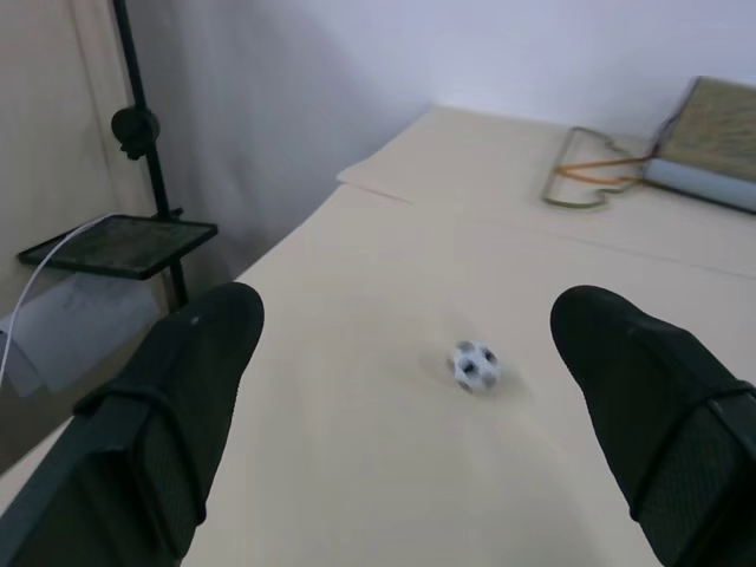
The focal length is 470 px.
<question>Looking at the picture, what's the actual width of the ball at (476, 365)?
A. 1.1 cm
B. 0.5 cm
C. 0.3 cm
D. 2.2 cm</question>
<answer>D. 2.2 cm</answer>
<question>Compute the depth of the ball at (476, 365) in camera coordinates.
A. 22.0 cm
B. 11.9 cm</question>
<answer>A. 22.0 cm</answer>
